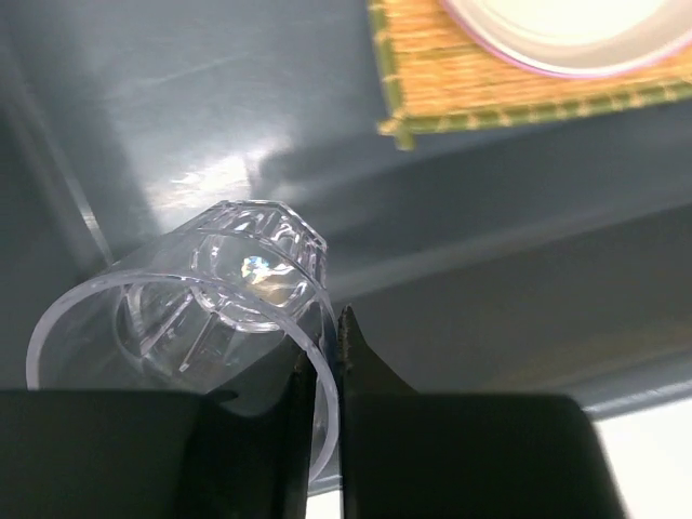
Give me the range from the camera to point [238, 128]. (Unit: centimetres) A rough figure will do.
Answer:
Approx. 26 centimetres.
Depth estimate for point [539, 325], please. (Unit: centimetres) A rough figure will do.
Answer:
Approx. 20 centimetres.
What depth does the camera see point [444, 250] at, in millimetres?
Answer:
Approx. 283 millimetres.
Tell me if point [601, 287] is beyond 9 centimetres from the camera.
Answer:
Yep.
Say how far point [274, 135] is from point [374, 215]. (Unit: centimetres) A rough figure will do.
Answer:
Approx. 8 centimetres.
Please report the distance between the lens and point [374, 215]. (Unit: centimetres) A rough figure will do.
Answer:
Approx. 28 centimetres.
